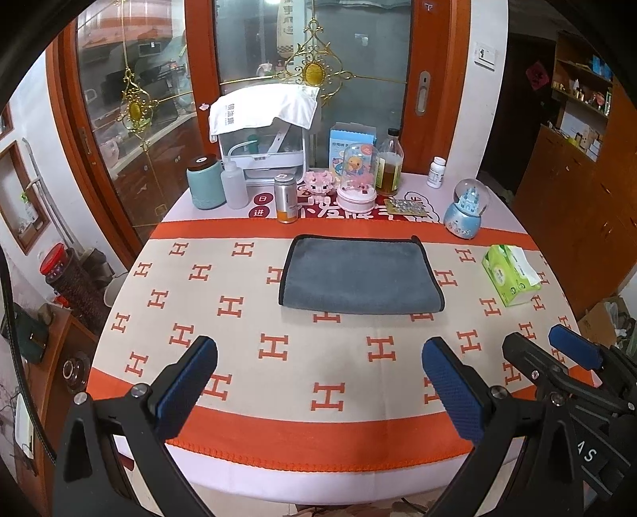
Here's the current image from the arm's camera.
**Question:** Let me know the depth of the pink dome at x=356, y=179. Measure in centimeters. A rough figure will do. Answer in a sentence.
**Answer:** The distance between the lens and the pink dome at x=356, y=179 is 59cm.

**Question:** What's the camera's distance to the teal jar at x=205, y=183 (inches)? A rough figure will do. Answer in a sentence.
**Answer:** The distance between the lens and the teal jar at x=205, y=183 is 23in.

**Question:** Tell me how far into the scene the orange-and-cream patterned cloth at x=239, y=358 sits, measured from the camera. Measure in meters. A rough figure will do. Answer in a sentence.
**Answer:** The orange-and-cream patterned cloth at x=239, y=358 sits 0.36m from the camera.

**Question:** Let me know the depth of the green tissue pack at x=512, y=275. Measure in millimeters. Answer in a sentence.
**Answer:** Along the camera's viewing axis, the green tissue pack at x=512, y=275 is 400mm out.

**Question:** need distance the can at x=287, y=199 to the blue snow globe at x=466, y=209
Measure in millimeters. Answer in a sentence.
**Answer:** A straight line from the can at x=287, y=199 to the blue snow globe at x=466, y=209 would be 443mm long.

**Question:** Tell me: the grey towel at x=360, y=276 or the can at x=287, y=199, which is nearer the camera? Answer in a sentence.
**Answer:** In this photo, of the grey towel at x=360, y=276 and the can at x=287, y=199, the one closer to the camera is the grey towel.

